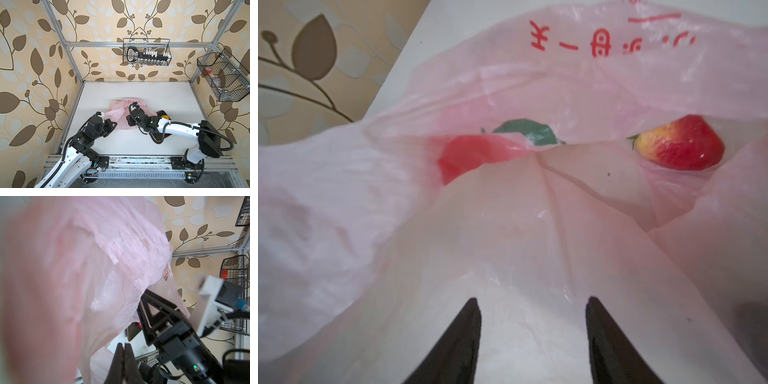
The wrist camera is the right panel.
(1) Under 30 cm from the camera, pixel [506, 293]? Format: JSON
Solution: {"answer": true}
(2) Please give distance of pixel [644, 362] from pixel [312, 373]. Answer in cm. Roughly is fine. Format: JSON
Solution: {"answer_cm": 41}
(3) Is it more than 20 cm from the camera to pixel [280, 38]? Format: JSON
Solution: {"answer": true}
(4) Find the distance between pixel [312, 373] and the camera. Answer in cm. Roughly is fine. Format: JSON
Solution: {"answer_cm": 30}
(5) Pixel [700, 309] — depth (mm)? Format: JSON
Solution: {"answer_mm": 165}
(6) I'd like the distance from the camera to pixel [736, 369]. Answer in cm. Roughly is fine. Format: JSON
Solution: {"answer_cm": 14}
